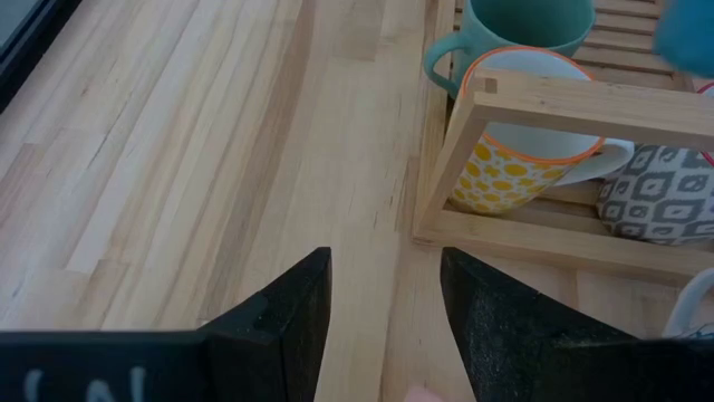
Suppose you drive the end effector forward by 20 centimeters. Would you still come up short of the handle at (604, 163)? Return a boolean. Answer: false
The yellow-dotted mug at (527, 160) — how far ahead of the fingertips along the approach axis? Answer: Estimated 0.093 meters.
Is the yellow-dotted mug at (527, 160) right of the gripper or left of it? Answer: Should be right.
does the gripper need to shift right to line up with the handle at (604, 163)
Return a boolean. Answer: true
